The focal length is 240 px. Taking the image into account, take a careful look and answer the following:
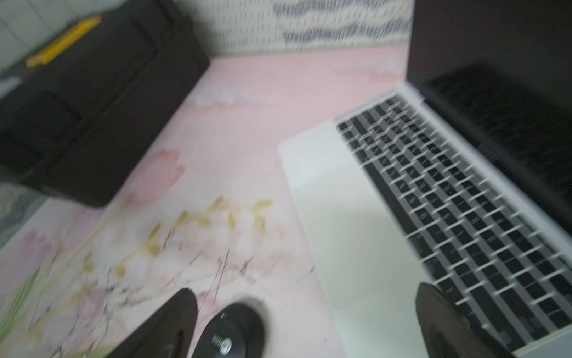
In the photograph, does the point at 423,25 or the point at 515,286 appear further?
the point at 423,25

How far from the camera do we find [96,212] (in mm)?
442

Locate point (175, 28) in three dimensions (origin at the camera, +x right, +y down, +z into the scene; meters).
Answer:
(-0.230, -0.296, 0.503)

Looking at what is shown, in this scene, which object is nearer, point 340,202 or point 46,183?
point 340,202

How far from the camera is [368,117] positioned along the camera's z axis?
13.07 inches

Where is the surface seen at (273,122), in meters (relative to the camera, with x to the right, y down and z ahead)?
(-0.020, -0.091, 0.410)

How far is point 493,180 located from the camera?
0.752 ft

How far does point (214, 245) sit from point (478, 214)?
0.984 feet

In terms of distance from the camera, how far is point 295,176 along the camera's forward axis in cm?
32.4

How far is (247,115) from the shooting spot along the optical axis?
0.446 m

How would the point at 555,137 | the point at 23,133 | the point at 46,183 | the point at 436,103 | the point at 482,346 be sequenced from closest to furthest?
the point at 482,346, the point at 555,137, the point at 436,103, the point at 23,133, the point at 46,183

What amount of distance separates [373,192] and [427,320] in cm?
19.6

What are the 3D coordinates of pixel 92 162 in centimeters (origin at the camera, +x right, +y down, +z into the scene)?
(-31.0, -2.7, 40.9)

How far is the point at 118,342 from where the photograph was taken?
29.8 cm

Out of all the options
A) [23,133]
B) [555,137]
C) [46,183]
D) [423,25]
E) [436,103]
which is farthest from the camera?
[46,183]

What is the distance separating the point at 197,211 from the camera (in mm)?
362

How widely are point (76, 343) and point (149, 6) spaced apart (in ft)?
1.665

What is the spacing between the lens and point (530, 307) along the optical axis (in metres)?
0.176

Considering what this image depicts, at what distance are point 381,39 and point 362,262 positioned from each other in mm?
410

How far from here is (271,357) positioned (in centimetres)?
23.5

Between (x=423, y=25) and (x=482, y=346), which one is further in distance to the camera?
(x=423, y=25)

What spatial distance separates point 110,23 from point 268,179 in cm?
37.7

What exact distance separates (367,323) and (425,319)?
0.148 m
